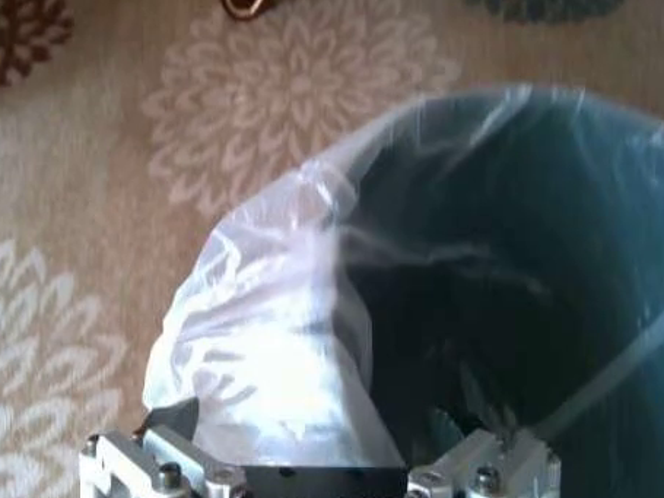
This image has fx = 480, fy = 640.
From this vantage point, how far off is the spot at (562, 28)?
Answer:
Depth: 29.4 in.
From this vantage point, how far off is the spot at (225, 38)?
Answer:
Depth: 28.7 in.
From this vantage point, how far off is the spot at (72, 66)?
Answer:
Depth: 27.4 in.
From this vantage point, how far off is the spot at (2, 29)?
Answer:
Depth: 29.1 in.
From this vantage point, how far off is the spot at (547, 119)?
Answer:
Depth: 10.6 in.
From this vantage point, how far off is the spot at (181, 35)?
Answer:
Depth: 28.9 in.
